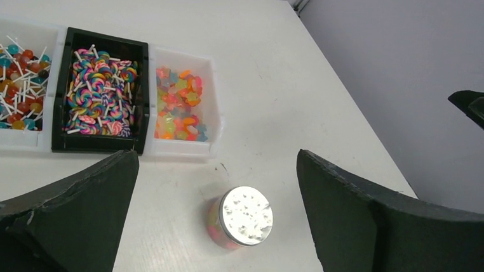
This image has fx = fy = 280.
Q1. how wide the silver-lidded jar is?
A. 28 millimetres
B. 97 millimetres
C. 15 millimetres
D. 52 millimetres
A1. B.

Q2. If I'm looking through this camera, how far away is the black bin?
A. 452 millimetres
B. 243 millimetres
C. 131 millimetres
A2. A.

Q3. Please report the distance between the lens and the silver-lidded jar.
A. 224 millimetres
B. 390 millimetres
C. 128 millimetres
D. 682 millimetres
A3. B.

